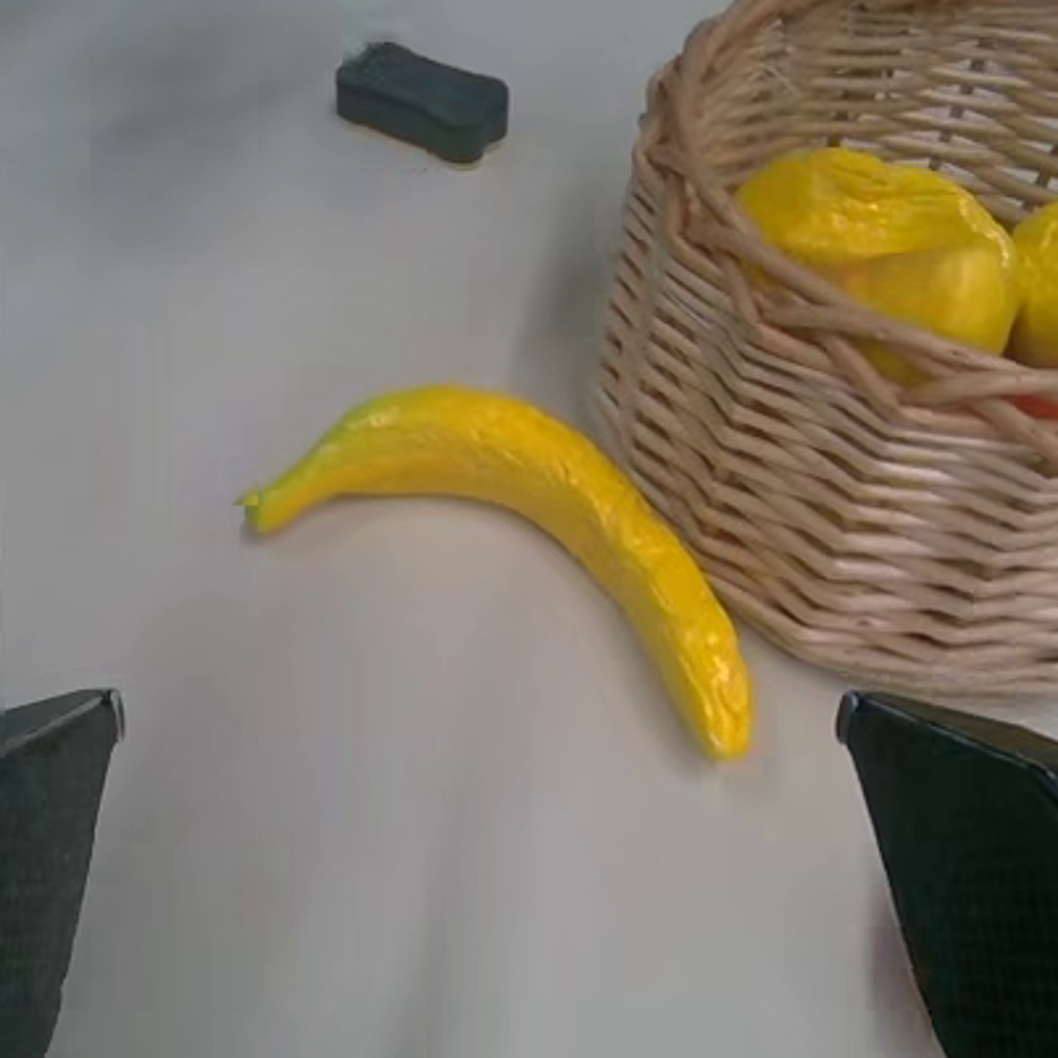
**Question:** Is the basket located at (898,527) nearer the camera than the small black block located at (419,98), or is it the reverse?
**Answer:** The basket

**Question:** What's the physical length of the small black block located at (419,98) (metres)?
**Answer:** 0.075 metres

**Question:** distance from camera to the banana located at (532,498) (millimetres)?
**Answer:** 292 millimetres

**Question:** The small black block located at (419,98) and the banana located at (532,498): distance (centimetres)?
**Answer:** 23.2 centimetres

